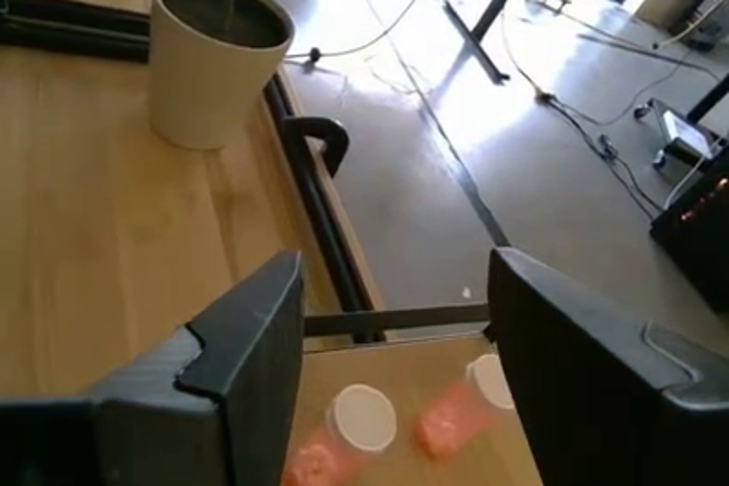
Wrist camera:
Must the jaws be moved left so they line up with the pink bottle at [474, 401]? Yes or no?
No.
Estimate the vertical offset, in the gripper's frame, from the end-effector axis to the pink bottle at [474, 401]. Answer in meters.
The gripper should go 0.136 m down.
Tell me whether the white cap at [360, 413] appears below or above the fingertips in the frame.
The white cap at [360, 413] appears below the fingertips in the frame.
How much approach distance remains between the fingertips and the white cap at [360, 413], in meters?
I'd say 0.087 m.
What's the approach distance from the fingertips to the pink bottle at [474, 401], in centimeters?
11.8 cm.
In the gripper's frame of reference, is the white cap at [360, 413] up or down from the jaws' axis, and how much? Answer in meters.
It's 0.114 m down in the gripper's frame.
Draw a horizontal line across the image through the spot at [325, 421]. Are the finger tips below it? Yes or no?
No.
